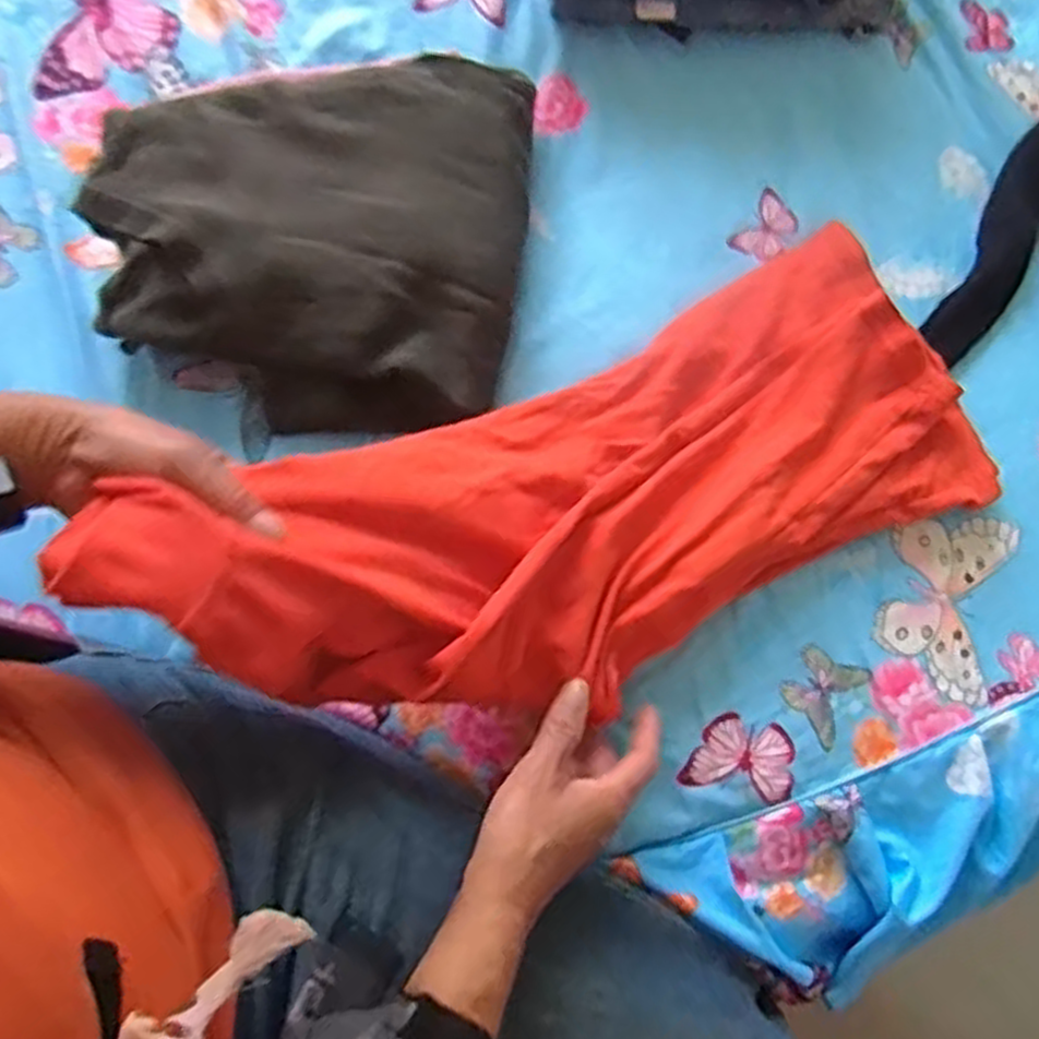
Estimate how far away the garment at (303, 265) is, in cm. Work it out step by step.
Endpoints: (73, 213), (529, 213)
True span ≈ 30.9 cm
Span in pixels = 529 - 73 = 456 px
Focal length ≈ 830 px
Depth = focal length · true span / span in pixels = 830 · 30.9 / 456 = 56.2 cm
